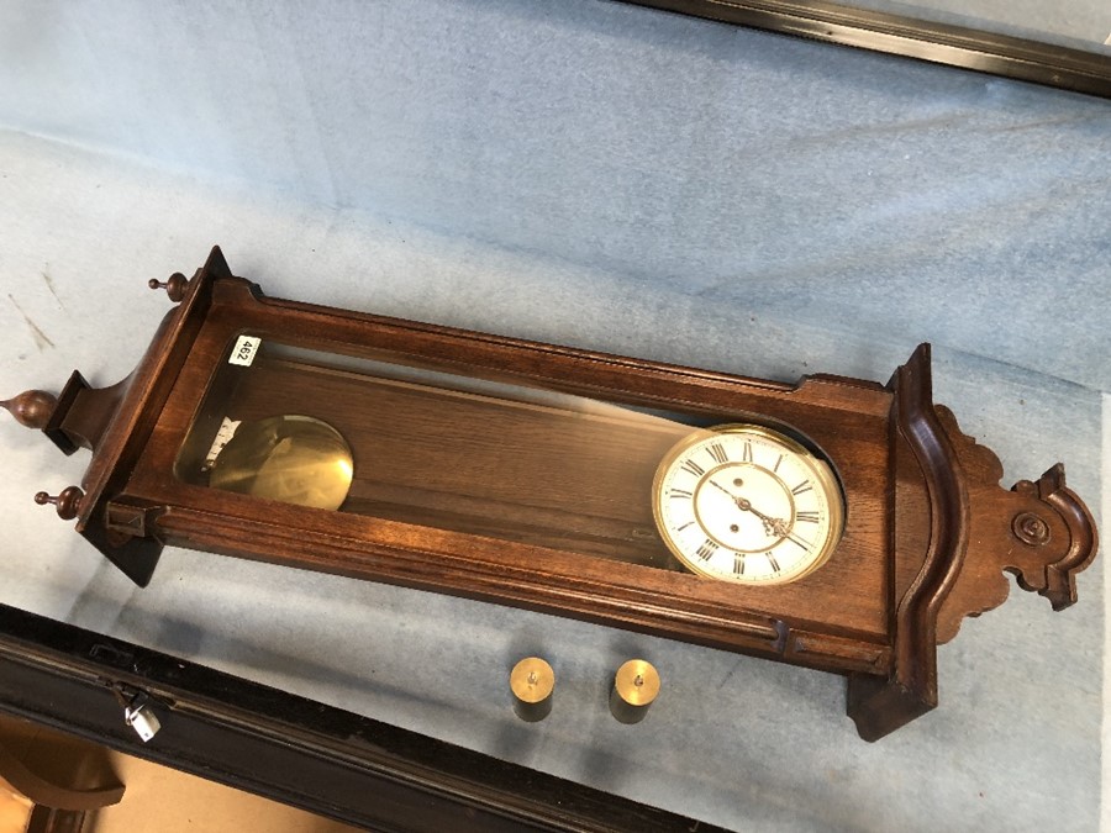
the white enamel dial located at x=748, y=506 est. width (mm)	185
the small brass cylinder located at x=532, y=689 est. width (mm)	44
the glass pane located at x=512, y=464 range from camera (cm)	139
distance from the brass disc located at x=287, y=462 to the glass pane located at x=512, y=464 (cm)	23
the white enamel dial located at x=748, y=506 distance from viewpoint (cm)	133
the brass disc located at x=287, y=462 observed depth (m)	1.38
